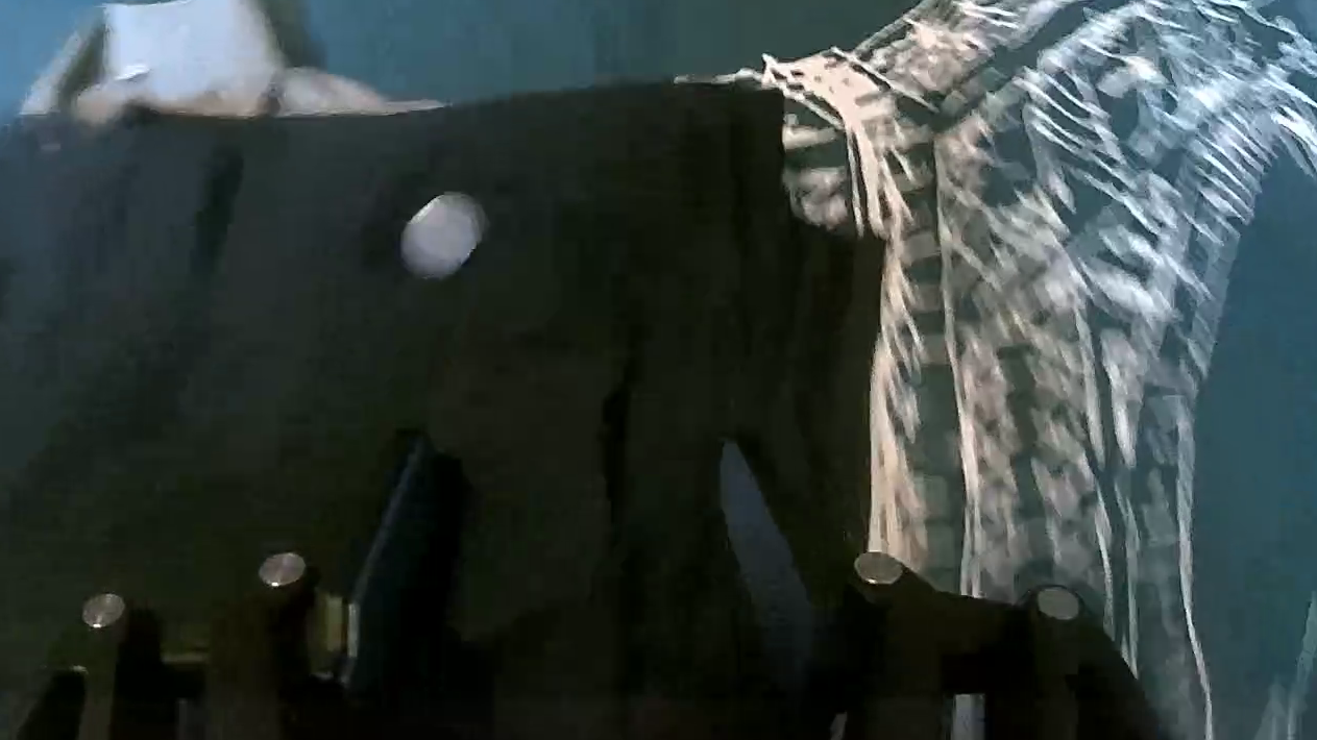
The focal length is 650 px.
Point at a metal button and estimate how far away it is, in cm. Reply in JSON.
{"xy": [441, 237], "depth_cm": 13.9}
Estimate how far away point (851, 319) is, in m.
0.121
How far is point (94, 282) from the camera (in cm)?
15.2
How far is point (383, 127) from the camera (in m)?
0.157
